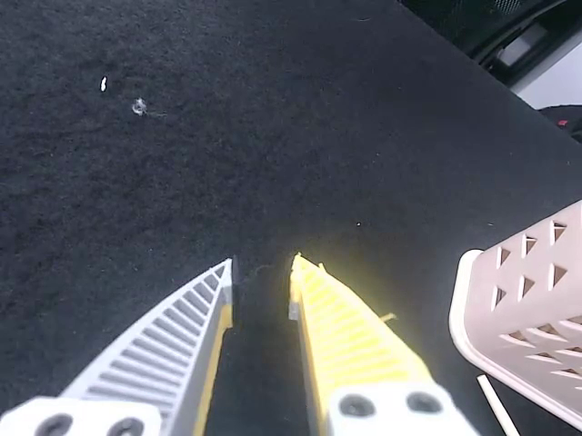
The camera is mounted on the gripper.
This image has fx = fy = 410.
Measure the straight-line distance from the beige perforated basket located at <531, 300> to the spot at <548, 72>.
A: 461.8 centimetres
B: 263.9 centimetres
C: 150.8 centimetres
C: 150.8 centimetres
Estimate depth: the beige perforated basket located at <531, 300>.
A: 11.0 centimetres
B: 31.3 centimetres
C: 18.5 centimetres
C: 18.5 centimetres
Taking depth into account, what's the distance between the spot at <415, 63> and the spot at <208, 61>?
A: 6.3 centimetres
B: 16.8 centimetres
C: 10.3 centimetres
B: 16.8 centimetres
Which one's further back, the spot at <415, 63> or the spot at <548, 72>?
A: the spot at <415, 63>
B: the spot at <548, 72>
B: the spot at <548, 72>
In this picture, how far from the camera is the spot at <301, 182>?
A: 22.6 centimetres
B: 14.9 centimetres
A: 22.6 centimetres
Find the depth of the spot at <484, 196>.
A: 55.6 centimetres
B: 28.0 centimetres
B: 28.0 centimetres
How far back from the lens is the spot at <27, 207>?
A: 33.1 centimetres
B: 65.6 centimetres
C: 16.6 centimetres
C: 16.6 centimetres
